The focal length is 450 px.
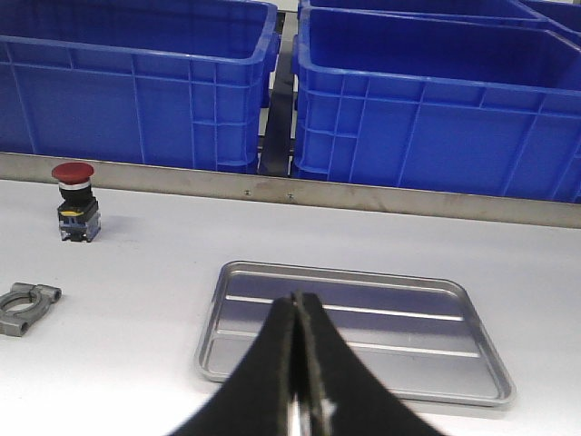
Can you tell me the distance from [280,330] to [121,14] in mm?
813

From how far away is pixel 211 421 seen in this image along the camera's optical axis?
65mm

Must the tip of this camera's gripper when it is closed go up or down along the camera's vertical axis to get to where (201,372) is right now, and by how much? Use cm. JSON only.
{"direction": "down", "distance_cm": 8.8}

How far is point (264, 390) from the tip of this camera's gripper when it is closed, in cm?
4.4

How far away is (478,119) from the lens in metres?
0.53

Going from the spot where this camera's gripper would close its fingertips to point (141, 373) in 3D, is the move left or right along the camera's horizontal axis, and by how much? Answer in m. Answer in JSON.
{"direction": "left", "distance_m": 0.109}

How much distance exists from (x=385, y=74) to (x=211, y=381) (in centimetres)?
36.6

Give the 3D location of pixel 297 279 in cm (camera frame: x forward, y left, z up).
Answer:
(44.0, -0.9, -7.1)

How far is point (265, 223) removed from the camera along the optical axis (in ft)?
1.77

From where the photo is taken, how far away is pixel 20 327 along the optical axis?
34.2 cm

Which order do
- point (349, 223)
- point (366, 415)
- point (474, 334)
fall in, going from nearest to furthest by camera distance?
point (366, 415) → point (474, 334) → point (349, 223)

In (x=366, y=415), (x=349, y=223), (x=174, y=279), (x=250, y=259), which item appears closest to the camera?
(x=366, y=415)

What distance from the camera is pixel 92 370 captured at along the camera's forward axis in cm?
32.5

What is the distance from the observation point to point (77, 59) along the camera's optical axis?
505 millimetres

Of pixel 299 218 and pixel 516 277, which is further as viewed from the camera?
pixel 299 218

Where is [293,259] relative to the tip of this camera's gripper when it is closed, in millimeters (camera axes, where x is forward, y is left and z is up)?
(361, -3, -23)

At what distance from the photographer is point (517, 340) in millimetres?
396

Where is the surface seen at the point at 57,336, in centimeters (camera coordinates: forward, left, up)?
(35.1, 17.9, -10.0)

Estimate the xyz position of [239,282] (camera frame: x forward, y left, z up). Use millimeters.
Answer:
(428, 47, -71)

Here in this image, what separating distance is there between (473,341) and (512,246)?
0.674ft

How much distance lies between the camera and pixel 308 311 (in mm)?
102

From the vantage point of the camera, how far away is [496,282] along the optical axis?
1.546 feet

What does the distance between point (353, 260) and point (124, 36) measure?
0.58 metres

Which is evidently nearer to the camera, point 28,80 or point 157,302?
point 157,302

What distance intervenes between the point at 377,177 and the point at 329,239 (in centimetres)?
11.9

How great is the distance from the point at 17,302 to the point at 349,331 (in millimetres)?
277

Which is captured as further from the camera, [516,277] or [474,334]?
[516,277]
